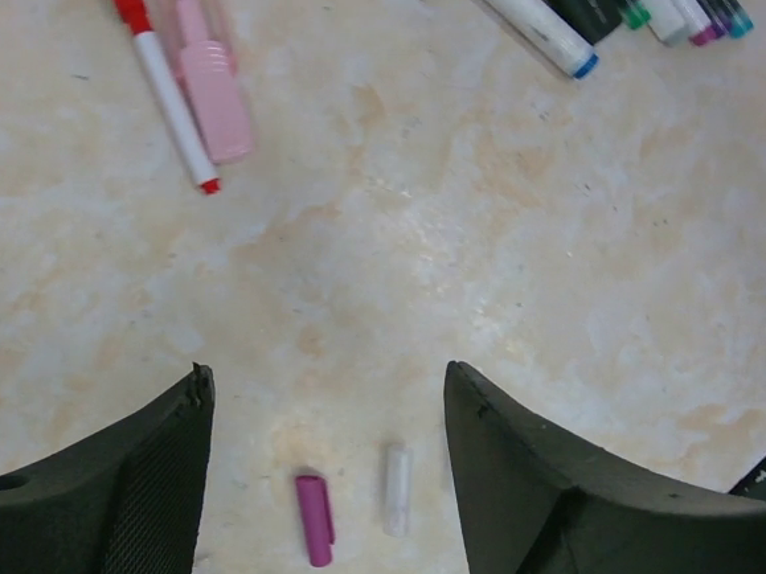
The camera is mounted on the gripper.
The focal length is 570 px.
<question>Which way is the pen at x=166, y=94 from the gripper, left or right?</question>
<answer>left</answer>
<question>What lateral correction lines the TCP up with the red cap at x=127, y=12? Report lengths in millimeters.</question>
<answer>left by 86 millimeters</answer>
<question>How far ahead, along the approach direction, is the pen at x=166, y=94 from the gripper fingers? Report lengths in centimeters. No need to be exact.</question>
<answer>approx. 14 centimeters</answer>
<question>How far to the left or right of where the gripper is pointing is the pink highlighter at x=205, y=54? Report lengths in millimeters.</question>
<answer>left by 54 millimeters</answer>
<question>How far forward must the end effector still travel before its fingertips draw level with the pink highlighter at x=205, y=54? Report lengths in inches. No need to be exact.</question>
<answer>approx. 6 inches</answer>
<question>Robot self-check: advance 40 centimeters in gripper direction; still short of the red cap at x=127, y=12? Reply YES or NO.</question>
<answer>NO</answer>
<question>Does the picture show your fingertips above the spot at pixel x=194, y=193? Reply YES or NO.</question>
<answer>NO</answer>
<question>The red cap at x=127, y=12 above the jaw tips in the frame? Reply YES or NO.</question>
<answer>YES</answer>
